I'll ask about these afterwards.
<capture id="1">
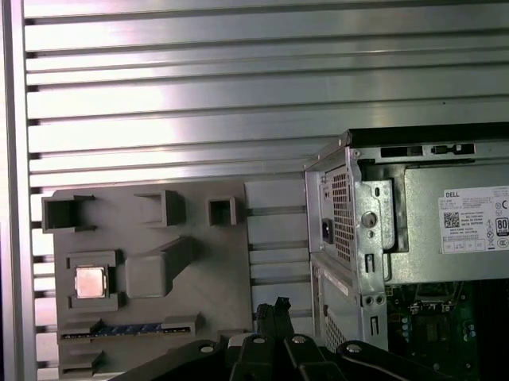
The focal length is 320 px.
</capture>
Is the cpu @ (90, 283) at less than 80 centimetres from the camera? Yes.
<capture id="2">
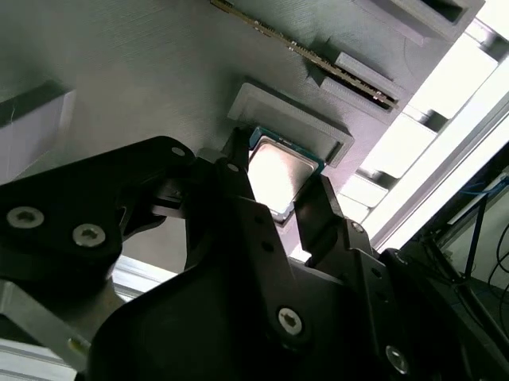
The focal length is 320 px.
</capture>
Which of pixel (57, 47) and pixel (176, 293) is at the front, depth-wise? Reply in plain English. The closer one is pixel (176, 293).
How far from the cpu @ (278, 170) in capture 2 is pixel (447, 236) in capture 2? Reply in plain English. Roughly 124.6 centimetres in a straight line.
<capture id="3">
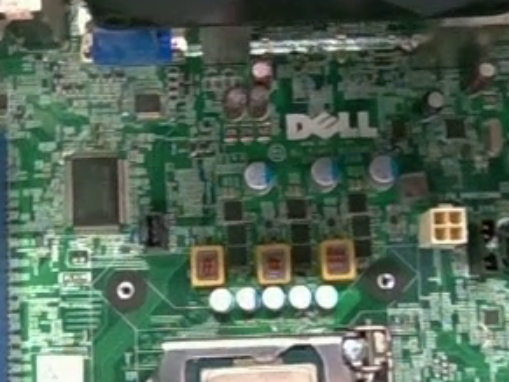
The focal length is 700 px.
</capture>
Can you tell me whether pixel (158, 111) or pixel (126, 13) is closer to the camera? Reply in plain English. It looks like pixel (126, 13) is nearer.
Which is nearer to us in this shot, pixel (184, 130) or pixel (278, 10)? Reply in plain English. Pixel (278, 10) is in front.
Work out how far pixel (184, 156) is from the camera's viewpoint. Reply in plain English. That's 20.6 centimetres.
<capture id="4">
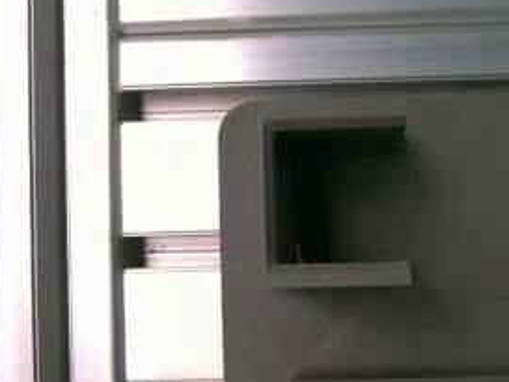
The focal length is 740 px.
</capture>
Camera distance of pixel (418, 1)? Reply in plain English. The depth is 20.1 centimetres.
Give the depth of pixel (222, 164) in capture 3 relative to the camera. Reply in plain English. 20.6 centimetres from the camera.
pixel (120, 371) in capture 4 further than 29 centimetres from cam No.
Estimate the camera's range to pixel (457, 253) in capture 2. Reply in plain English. Approximately 117.6 centimetres.
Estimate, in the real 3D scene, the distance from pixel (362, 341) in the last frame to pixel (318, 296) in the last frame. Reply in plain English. About 1.6 centimetres.
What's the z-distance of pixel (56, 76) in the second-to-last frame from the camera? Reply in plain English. About 20.9 centimetres.
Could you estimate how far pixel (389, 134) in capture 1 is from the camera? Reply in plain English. Its depth is about 19.6 centimetres.
